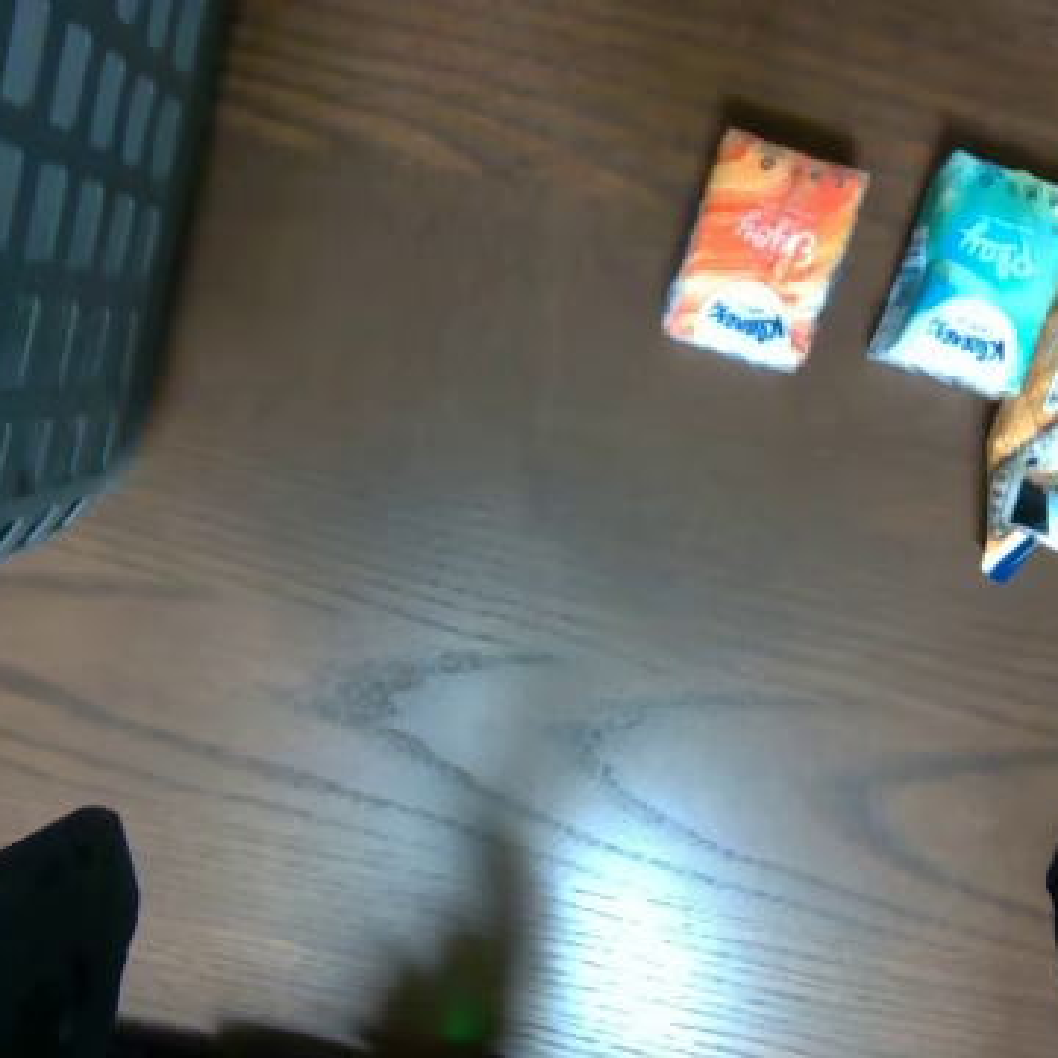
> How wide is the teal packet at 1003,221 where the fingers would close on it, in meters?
Approx. 0.052 m.
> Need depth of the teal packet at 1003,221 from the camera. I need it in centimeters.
Approx. 32.6 cm.
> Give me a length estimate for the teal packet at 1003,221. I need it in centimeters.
Approx. 7.3 cm.
